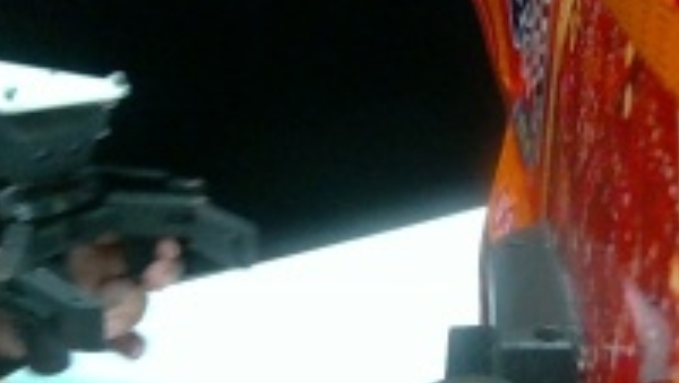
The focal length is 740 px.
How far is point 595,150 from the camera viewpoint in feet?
0.272

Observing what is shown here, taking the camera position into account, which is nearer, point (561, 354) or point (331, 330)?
point (561, 354)

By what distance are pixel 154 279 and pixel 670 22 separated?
398 millimetres

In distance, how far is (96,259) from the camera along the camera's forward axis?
0.428 m

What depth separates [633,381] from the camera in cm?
6.5

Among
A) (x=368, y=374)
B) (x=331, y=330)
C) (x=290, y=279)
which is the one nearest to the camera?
(x=368, y=374)

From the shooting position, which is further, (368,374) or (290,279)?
(290,279)

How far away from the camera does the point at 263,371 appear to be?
0.583 metres

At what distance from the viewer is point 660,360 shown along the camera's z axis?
0.189 ft

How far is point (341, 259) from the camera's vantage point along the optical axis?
727 millimetres

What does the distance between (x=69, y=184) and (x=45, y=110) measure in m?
0.046

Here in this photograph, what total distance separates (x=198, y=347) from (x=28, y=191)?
10.07 inches

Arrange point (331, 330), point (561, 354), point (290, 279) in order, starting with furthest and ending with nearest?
point (290, 279)
point (331, 330)
point (561, 354)

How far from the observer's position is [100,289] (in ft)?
1.416

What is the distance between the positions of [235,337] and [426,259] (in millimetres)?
201

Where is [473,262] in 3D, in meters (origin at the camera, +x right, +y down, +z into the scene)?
(0.133, 0.070, 0.712)

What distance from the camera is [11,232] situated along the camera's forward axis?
14.61 inches

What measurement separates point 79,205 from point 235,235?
77 mm

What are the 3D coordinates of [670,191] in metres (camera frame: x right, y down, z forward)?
(0.027, 0.000, 0.057)

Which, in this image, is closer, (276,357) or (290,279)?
(276,357)

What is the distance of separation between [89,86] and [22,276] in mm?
106

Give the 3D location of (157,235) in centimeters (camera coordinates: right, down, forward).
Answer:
(-9.4, 2.5, 41.9)

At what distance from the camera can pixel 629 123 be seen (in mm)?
70
